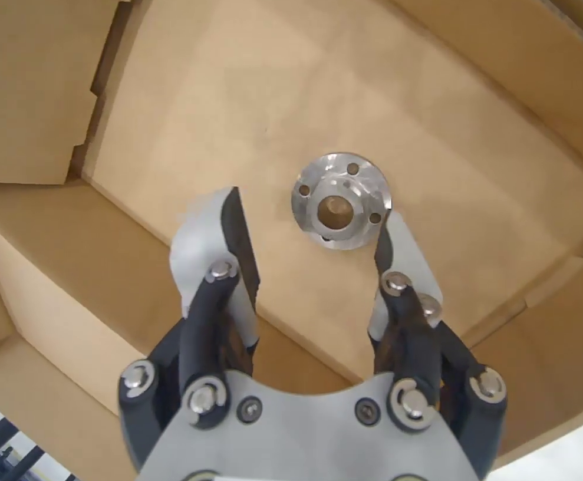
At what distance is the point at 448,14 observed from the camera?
0.310 ft

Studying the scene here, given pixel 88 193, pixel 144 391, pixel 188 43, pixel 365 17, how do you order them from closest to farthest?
pixel 144 391
pixel 365 17
pixel 188 43
pixel 88 193

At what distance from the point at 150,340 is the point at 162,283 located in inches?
1.39

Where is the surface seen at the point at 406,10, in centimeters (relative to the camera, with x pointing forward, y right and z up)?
(10.8, 4.9, 9.7)

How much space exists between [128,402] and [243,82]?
0.139m

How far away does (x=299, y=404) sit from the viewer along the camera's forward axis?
0.065 metres

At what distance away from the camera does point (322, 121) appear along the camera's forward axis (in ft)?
0.449

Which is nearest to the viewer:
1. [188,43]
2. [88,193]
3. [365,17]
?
[365,17]

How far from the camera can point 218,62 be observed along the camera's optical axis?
0.135 meters

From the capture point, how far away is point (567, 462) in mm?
201

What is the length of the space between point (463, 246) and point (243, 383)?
0.436ft

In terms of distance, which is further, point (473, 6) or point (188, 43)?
point (188, 43)

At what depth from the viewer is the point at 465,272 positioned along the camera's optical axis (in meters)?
0.154

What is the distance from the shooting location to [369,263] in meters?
0.165

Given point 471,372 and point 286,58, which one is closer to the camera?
point 471,372

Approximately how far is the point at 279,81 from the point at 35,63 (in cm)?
11.3

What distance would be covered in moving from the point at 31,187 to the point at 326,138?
0.592 ft

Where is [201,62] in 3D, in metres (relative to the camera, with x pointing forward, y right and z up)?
(0.137, -0.047, 0.092)

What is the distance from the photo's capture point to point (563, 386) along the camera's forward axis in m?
0.120

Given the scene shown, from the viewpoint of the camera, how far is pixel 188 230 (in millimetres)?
99

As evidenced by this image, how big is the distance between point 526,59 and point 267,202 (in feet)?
0.426

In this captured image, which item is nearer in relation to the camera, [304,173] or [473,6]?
[473,6]

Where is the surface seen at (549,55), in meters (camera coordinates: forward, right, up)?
(0.079, 0.083, 0.059)
